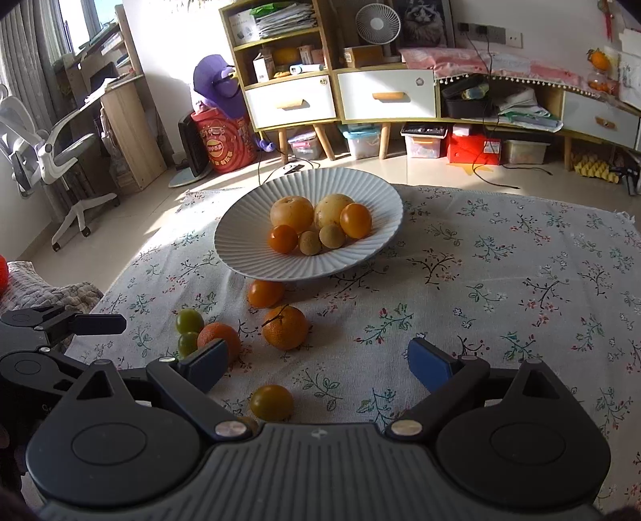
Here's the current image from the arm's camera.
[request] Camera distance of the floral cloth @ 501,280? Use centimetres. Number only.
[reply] 24.7
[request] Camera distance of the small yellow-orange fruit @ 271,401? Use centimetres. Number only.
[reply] 19.3
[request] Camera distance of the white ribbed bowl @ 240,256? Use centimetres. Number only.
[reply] 29.9
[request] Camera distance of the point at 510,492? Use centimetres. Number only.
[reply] 3.2
